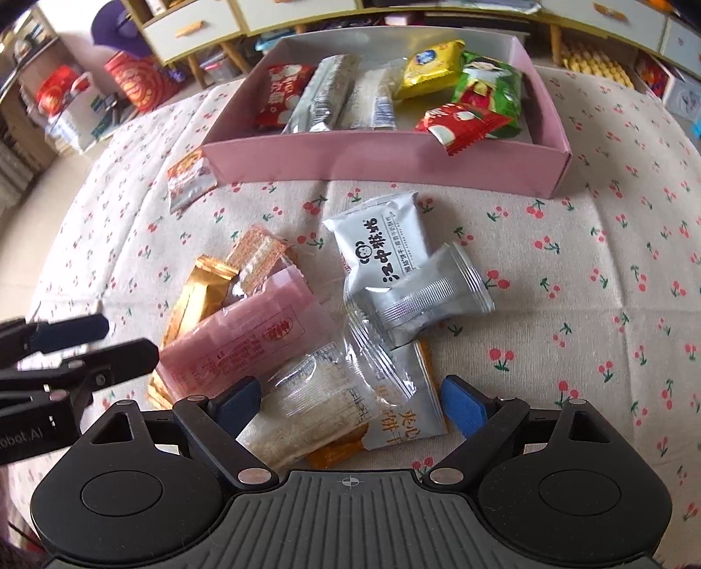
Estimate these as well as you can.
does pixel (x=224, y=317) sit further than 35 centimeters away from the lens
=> No
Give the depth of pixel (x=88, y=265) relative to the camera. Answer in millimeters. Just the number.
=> 255
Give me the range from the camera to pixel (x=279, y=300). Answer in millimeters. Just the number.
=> 154
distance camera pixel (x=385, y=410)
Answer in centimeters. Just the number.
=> 14.1
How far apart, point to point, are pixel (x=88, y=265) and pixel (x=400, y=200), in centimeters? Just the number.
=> 30.9
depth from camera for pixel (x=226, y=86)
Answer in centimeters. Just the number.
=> 32.5
